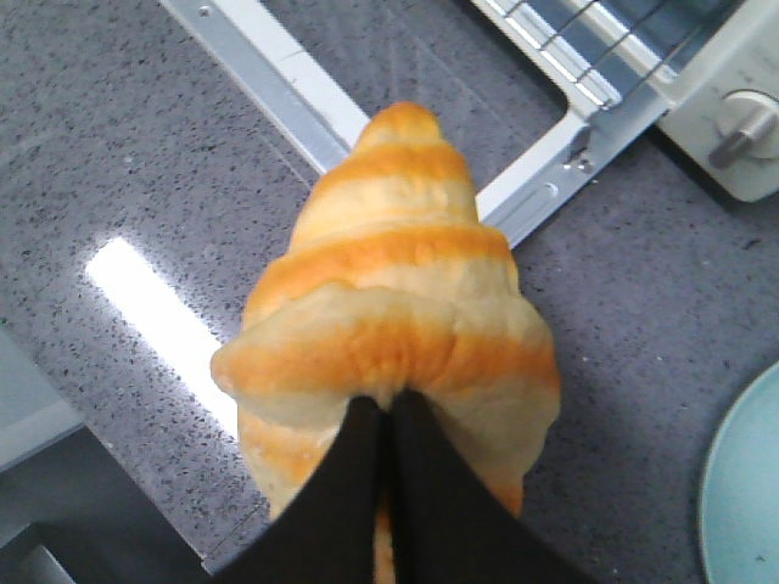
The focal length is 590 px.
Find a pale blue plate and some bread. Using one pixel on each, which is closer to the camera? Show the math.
Pale blue plate: pixel (739, 493), depth ≈ 31.4 cm
Bread: pixel (391, 295), depth ≈ 12.0 cm
Compare the depths: 12.0 < 31.4
Answer: bread
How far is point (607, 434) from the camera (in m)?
0.322
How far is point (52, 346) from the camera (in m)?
0.319
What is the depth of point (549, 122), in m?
0.357
